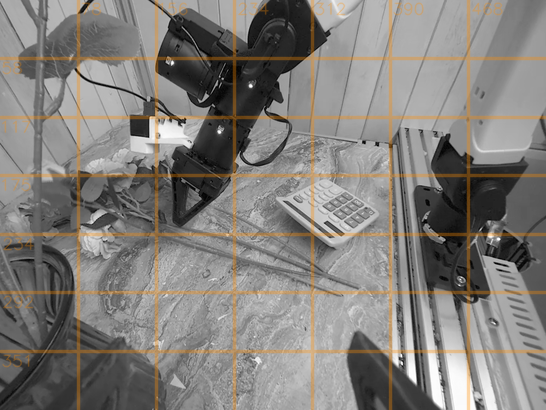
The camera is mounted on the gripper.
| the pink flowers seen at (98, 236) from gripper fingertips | 36.9 cm |
